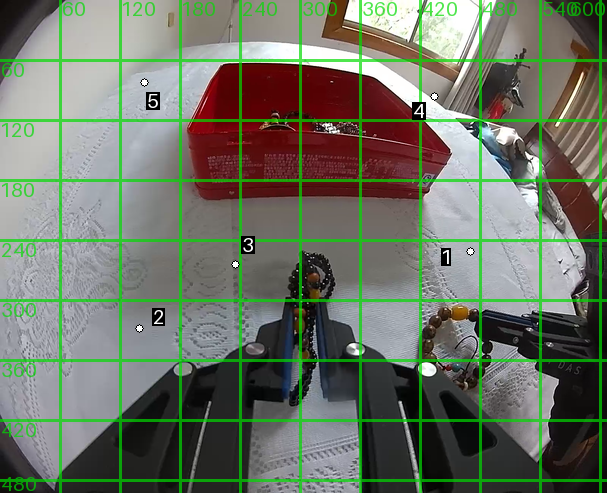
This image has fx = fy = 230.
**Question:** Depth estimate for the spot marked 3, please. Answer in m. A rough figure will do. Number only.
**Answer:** 0.16

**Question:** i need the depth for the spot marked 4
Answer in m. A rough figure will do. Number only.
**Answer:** 1.70

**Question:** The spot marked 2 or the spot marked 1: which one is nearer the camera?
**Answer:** spot marked 2

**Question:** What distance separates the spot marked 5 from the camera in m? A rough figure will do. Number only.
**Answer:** 0.36

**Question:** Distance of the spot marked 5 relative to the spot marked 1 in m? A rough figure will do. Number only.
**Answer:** 0.73

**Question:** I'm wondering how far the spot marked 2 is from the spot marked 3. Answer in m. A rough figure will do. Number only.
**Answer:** 0.09

